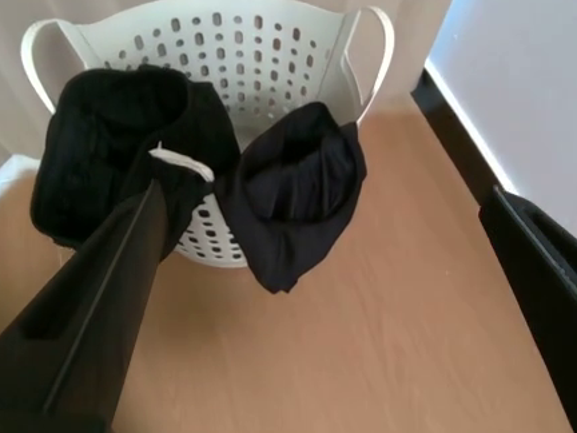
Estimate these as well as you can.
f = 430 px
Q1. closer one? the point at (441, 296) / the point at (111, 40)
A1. The point at (111, 40).

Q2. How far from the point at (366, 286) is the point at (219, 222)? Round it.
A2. 34 cm.

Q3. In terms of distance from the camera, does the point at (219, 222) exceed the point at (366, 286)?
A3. No.

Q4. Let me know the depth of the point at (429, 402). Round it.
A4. 71 cm.

